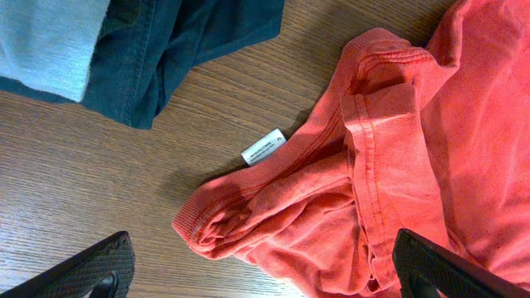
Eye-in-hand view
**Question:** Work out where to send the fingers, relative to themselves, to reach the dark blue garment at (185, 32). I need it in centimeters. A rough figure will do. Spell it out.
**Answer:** left by four centimetres, up by seven centimetres and forward by nine centimetres

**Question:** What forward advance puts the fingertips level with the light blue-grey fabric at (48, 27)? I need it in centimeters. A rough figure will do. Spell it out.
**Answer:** four centimetres

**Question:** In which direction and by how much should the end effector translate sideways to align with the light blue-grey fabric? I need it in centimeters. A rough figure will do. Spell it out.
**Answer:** left by eight centimetres

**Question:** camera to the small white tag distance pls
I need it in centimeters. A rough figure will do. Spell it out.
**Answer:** twenty centimetres

